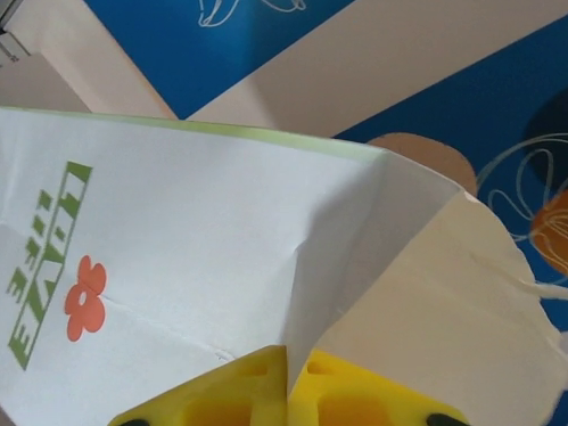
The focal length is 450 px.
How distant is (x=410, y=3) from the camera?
1.513 ft

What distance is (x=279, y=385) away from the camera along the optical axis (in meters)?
0.074

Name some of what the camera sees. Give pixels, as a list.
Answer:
- paper bag (143, 260)

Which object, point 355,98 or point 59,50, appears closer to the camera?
point 355,98

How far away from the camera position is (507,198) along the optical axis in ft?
1.807

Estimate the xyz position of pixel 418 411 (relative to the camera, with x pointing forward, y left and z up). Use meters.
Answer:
(0.066, -0.020, -0.029)

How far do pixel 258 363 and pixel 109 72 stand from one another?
24.94 inches

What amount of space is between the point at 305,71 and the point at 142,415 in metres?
0.513

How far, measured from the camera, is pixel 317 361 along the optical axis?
83 mm

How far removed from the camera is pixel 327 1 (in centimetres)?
48.3

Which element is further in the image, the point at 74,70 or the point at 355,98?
the point at 74,70

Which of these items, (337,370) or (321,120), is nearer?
(337,370)

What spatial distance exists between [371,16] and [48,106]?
457 millimetres

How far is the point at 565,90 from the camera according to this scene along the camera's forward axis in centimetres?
46.3

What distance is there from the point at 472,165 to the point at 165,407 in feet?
1.774

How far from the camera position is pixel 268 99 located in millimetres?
573

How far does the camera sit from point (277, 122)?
58.8cm

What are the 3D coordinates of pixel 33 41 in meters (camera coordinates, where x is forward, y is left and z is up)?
(0.633, 0.362, 0.248)
